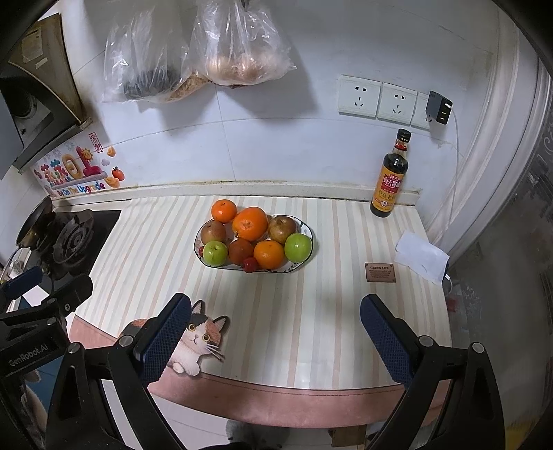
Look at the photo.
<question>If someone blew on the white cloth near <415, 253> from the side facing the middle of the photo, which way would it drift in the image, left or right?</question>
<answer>right</answer>
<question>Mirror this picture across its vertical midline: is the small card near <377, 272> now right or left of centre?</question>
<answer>left</answer>
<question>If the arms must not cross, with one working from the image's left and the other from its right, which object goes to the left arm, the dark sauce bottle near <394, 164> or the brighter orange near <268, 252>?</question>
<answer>the brighter orange</answer>
